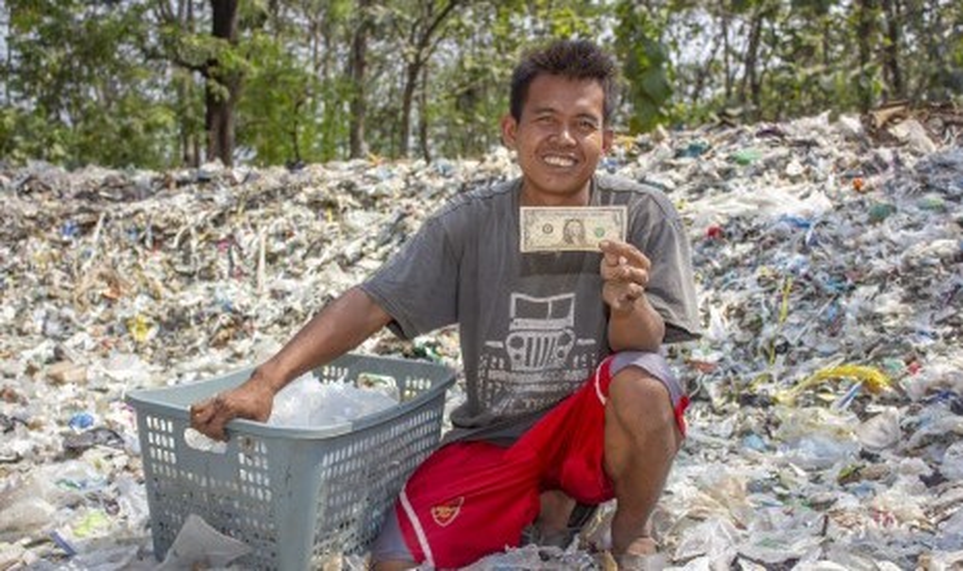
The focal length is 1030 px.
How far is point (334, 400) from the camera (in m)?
2.742
